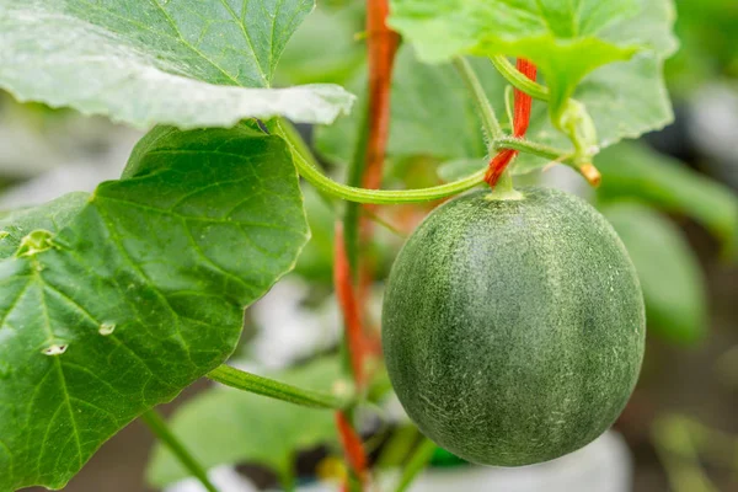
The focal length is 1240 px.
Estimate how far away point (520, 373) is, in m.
0.56
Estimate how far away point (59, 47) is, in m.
0.53
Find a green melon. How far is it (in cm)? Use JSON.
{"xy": [513, 326], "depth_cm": 55.8}
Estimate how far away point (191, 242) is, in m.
0.56
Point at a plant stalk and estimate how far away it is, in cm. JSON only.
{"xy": [277, 389], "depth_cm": 62.2}
